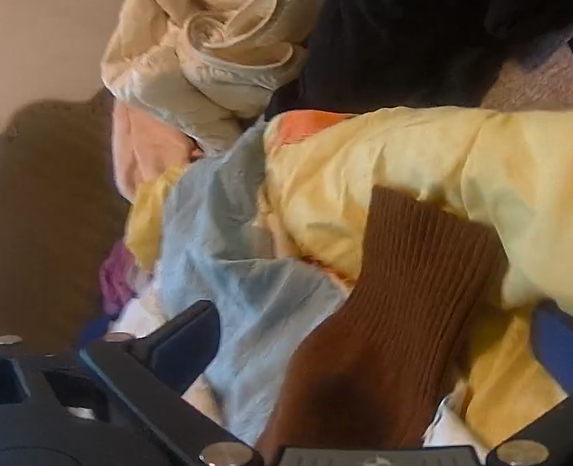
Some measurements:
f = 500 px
### whats closer to the camera the spot at (350,191) or the spot at (13,54)
spot at (350,191)

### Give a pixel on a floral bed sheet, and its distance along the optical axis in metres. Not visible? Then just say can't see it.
can't see it

